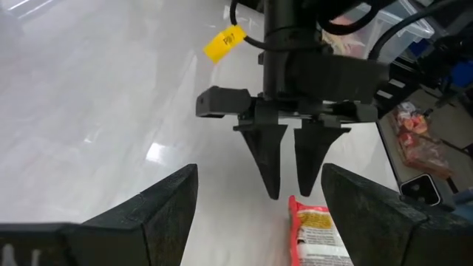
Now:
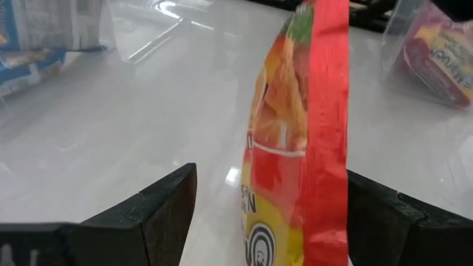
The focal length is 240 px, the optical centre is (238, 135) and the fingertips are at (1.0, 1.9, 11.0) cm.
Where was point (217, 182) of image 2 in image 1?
[137, 158]
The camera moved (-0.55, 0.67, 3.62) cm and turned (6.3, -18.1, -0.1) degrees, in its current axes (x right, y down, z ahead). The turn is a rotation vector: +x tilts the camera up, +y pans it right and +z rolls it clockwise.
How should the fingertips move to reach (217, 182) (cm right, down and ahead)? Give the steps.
In image 1: (137, 158)
Lens distortion: small
With the camera's turn undone = (137, 158) rotated by (-6.3, 18.1, 0.1) degrees = (217, 182)
Shift in x = 217 - 217 = 0 px, too small to triangulate
Estimated depth ~ 22.0 cm
Right of the camera = (x - centre x) * depth / focal length = (217 - 238) * 22.0 / 240 = -1.9 cm
Down from the camera = (y - centre y) * depth / focal length = (182 - 135) * 22.0 / 240 = 4.3 cm
From the fingertips = (right, down, depth) - fingertips = (-1.9, 4.3, 22.0) - (1.0, 1.9, 11.0) = (-2.9, 2.4, 11.0) cm
Between the fingers? no
